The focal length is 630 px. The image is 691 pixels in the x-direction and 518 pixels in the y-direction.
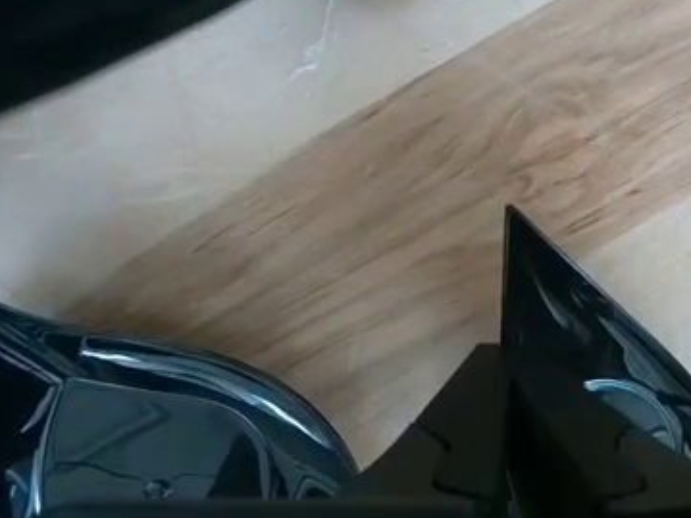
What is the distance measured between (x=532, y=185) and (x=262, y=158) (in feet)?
0.167

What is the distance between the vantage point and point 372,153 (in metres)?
0.119

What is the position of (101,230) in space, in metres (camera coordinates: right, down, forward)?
(-0.044, -0.005, 0.123)

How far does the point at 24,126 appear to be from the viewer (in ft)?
0.388

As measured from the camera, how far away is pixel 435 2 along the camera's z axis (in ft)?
0.363

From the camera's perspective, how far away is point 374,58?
4.47 inches

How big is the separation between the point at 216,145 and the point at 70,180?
2.6 cm

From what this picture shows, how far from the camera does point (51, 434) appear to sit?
0.114 metres

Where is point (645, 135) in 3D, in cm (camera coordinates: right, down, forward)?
(5.8, -2.4, 11.4)

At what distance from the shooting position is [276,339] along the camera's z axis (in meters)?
0.128

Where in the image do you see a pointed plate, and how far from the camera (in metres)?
(611,378), 0.114 metres

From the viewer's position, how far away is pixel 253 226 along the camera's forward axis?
0.402 feet

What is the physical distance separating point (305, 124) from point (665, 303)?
82 mm

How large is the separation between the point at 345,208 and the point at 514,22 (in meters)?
0.046

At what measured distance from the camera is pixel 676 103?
0.112 meters

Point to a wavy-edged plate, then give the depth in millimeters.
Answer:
(2, 436), 112 millimeters
